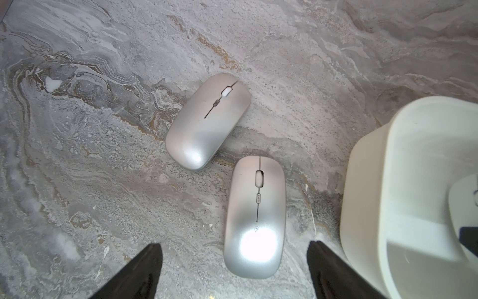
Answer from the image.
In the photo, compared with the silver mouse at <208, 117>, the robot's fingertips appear lower.
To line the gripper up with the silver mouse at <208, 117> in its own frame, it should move 2.7 cm left and 4.1 cm up.
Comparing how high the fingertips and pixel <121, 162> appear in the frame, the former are lower.
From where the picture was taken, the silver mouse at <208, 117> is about 17.0 cm away.
